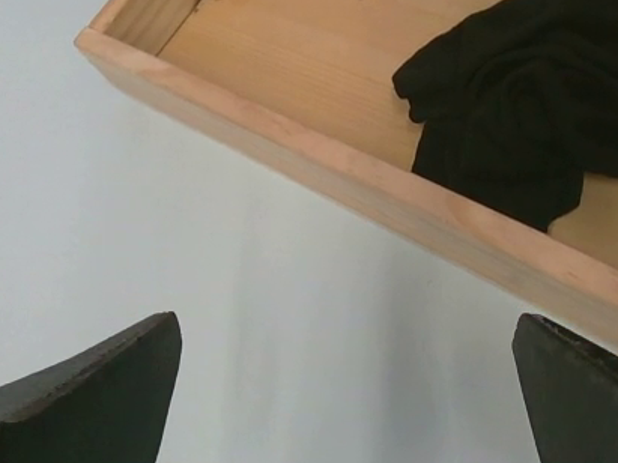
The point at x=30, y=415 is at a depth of 9 cm.
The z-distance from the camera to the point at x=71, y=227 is 41 cm.
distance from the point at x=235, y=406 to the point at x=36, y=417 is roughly 24 cm
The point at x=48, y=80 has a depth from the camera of 49 cm.
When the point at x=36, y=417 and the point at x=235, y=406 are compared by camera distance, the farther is the point at x=235, y=406.
